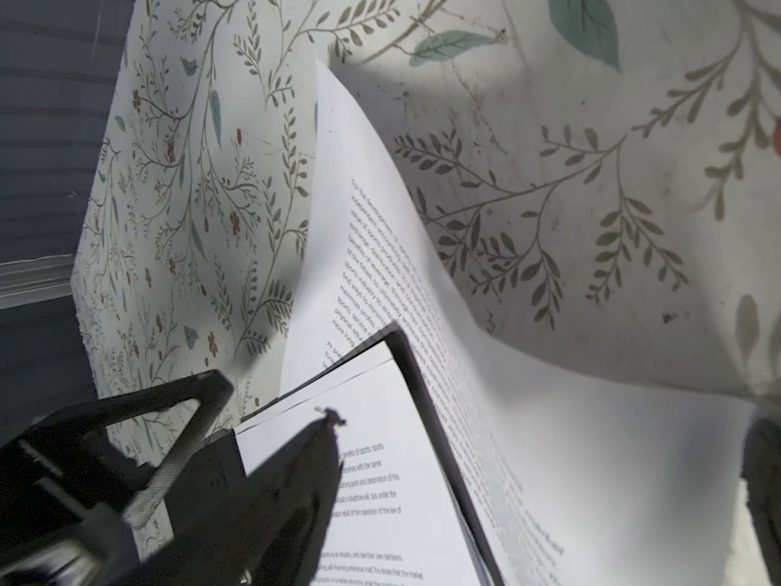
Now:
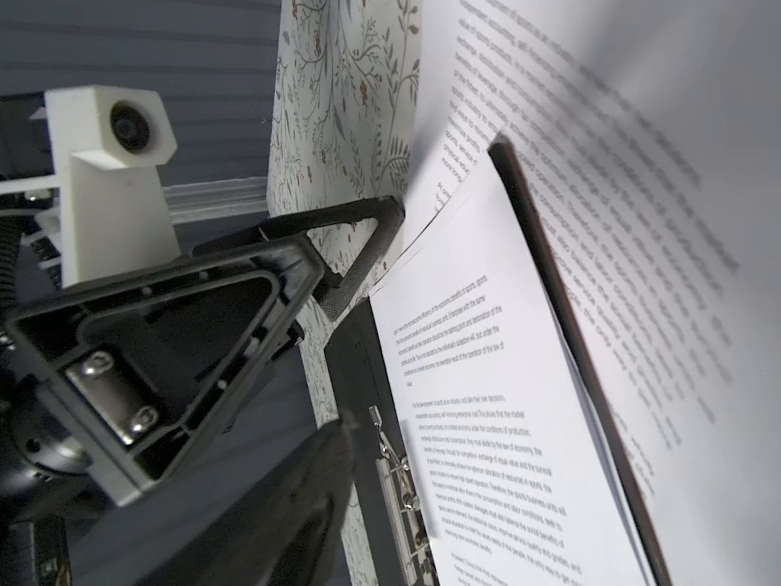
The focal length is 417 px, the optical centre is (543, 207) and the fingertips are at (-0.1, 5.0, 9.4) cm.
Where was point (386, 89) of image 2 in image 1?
[266, 231]
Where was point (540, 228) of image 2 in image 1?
[437, 417]
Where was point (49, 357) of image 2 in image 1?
out of view
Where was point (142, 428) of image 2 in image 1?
out of view
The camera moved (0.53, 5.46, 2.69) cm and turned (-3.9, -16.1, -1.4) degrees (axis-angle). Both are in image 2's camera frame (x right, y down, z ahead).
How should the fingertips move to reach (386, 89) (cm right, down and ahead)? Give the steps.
In image 1: (266, 231)
Lens distortion: small, but non-square pixels can throw off triangulation
Depth ≈ 23.3 cm
Right of the camera ≈ -8.8 cm
Down from the camera ≈ -6.2 cm
From the fingertips = (right, down, depth) − fingertips = (-8.8, -6.2, 23.3) − (-0.1, 5.0, 9.4) = (-8.7, -11.2, 13.9) cm
Would the fingertips close on that exact spot? no
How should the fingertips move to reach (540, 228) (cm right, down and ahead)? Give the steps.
In image 1: (437, 417)
Lens distortion: small, but non-square pixels can throw off triangulation
Depth ≈ 14.1 cm
Right of the camera = (x − centre x) × depth ÷ focal length = (540 − 543) × 14.1 ÷ 417 = -0.1 cm
Down from the camera = (y − centre y) × depth ÷ focal length = (228 − 207) × 14.1 ÷ 417 = 0.7 cm
From the fingertips = (right, down, depth) − fingertips = (-0.1, 0.7, 14.1) − (-0.1, 5.0, 9.4) = (0.0, -4.3, 4.7) cm
Would the fingertips close on that exact spot? no
